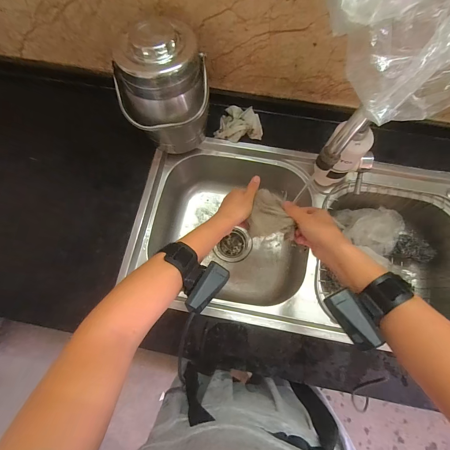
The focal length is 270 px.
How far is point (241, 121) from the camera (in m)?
0.615
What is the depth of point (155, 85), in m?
0.476
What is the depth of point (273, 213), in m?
0.436
